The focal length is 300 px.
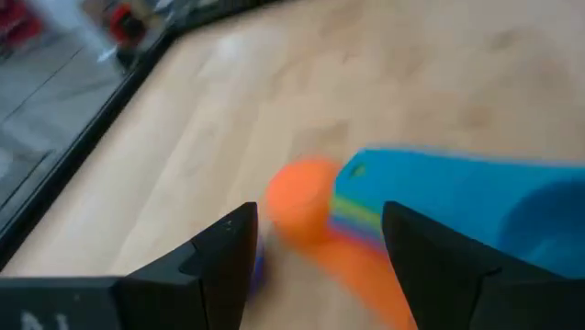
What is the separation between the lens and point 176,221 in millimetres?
251

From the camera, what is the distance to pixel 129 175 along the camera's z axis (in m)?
0.329

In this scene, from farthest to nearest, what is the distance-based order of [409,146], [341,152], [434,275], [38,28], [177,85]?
[38,28] → [177,85] → [341,152] → [409,146] → [434,275]

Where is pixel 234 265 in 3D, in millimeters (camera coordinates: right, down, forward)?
(-15, 26, 77)

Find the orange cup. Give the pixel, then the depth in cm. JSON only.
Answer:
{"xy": [300, 197], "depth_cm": 18.0}

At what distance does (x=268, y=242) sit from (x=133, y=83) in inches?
15.94

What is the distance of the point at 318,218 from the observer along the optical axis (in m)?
0.174

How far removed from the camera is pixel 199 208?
0.822 ft

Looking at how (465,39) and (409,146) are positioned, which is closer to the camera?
(409,146)

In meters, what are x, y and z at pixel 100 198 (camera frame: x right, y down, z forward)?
(-0.210, 0.036, 0.323)

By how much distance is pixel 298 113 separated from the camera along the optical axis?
0.276 metres

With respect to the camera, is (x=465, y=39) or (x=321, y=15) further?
(x=321, y=15)

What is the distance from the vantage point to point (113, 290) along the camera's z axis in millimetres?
35

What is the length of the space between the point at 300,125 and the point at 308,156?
0.040 meters

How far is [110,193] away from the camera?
321mm

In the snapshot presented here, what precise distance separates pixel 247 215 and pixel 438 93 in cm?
19.4

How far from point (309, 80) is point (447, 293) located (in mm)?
262

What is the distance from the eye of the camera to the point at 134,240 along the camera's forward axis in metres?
0.259
